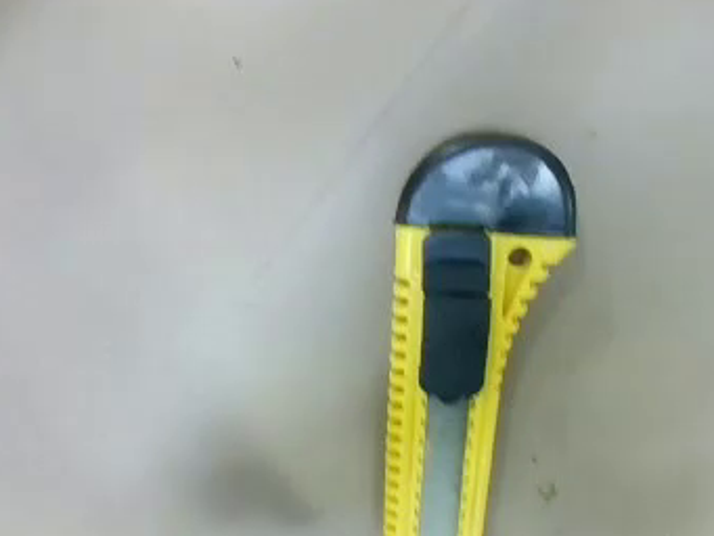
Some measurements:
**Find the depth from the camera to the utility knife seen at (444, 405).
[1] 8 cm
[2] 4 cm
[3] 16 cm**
3

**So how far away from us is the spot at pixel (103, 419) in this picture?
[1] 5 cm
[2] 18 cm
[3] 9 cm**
2

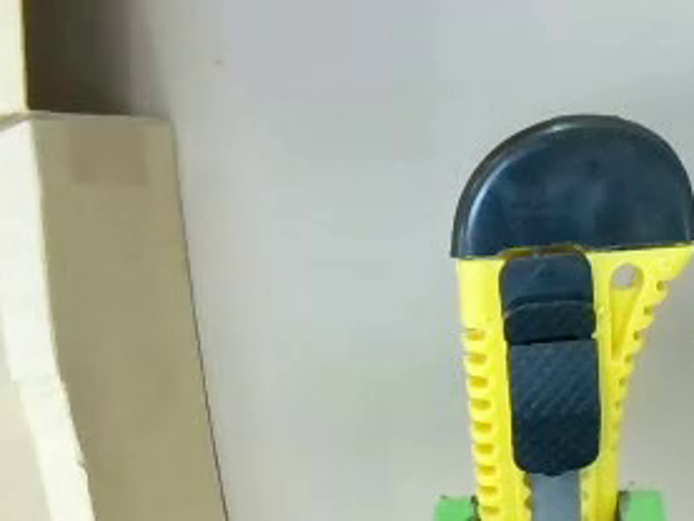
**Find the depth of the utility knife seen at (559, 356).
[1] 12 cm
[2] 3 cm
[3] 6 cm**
1

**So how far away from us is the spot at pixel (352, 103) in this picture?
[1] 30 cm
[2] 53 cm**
1

